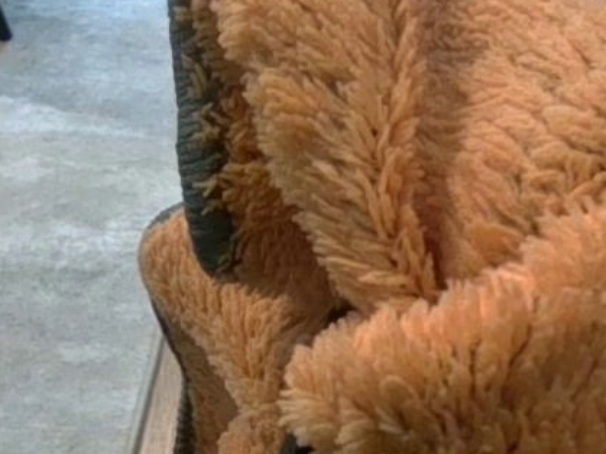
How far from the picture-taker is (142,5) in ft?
5.806

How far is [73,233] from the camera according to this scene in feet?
4.680

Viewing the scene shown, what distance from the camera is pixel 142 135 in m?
1.561

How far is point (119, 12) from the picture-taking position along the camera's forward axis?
1754 millimetres

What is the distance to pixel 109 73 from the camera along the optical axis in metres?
1.654

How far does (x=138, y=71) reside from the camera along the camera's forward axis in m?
1.656
